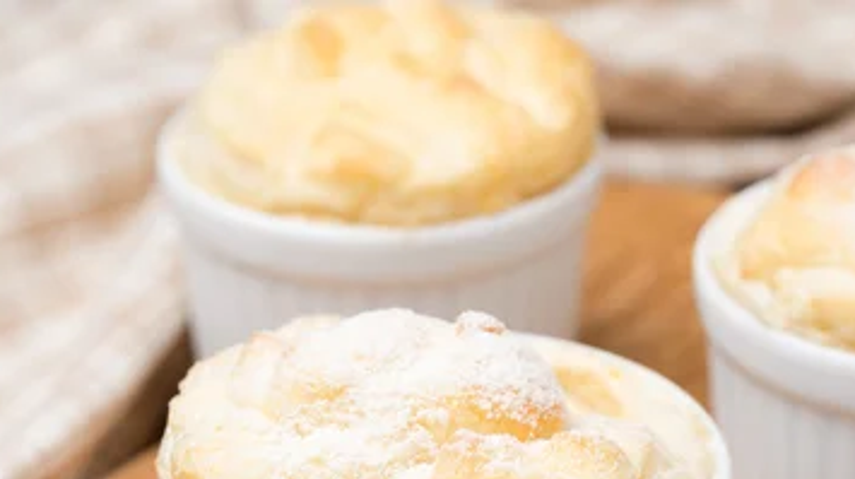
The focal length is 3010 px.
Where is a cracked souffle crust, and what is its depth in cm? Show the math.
Location: (432, 460)
Edges: (162, 446), (711, 470)
Apparent size = sqrt((711 - 162)^2 + (470 - 446)^2) = 550 px
True size ≈ 8.7 cm
Depth = focal length * true size / apparent size = 3010 * 8.7 / 550 = 47.6 cm
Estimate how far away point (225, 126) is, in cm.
60.1
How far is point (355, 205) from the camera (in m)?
0.584
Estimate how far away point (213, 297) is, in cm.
62.1
